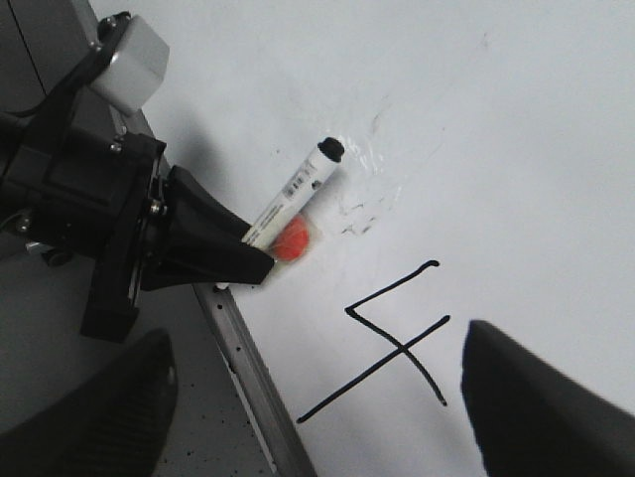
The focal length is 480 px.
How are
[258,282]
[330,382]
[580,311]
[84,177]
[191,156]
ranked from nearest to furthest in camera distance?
[580,311]
[84,177]
[330,382]
[258,282]
[191,156]

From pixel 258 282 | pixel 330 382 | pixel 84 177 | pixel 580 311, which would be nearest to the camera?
pixel 580 311

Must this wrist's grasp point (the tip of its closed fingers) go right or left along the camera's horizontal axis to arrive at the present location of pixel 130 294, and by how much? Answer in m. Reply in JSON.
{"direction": "left", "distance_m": 0.092}

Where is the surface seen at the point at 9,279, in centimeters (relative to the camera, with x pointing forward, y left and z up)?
(127.2, 81.0, -13.3)

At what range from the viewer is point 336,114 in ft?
1.00

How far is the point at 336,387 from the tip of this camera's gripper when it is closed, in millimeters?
163

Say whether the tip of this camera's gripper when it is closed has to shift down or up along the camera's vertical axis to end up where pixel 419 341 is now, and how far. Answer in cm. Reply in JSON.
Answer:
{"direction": "down", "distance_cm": 2.6}

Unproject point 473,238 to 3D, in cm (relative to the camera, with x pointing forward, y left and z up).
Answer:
(24.5, -7.7, -0.5)

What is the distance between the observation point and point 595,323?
211 millimetres

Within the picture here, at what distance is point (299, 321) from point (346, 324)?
0.107 feet

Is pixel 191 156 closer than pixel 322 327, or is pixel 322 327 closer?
pixel 322 327

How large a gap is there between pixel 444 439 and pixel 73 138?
232 mm

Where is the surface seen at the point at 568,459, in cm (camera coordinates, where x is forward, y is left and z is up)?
(7.0, -3.5, -3.3)

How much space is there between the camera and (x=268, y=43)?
350 millimetres

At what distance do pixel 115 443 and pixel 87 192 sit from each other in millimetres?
182

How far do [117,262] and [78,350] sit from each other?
1114 mm

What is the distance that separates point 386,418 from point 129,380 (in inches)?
7.56

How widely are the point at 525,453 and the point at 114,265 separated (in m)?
0.19

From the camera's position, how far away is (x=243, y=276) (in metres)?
0.29

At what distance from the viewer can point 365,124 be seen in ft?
0.96

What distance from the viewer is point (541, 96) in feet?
0.79

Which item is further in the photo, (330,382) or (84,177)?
(330,382)

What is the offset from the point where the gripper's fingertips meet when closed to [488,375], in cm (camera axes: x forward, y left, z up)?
(-2.0, -3.3, 0.3)

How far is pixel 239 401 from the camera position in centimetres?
30.4

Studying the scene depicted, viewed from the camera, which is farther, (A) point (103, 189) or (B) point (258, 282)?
(B) point (258, 282)

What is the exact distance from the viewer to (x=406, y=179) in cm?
27.2

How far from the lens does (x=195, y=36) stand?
1.303 ft
